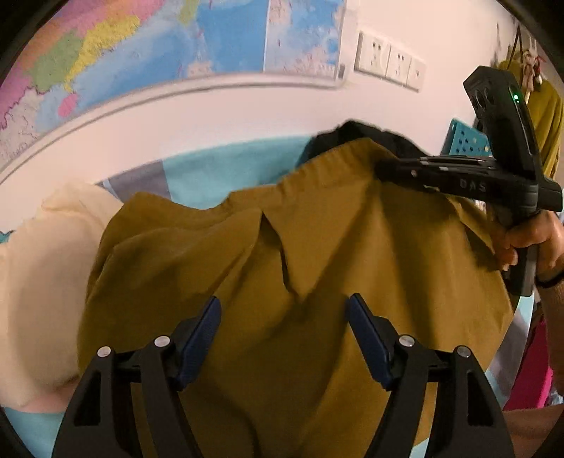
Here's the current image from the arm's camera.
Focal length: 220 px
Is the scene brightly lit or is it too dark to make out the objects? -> The scene is brightly lit, and the objects are easy to make out.
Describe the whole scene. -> A large rumpled brown cloth is spread over what looks like a bed with a blue and grey sheet, with a pale pillow-like cushion on the left. A colourful map hangs on the white wall behind it. Black gripper parts reach in from the bottom, and a hand on the right holds a black device near the cloth.
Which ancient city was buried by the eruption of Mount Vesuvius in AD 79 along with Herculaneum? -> Pompeii was buried along with Herculaneum.
Which is closest to the camera between the bed seen at column 226, row 166 and point column 438, row 151? -> bed seen at column 226, row 166
Range to point column 234, row 97? (in millimeters) Number only. -> 249
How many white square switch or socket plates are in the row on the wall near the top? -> There are three plates in the row.
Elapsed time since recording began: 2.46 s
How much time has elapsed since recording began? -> 2.46 s
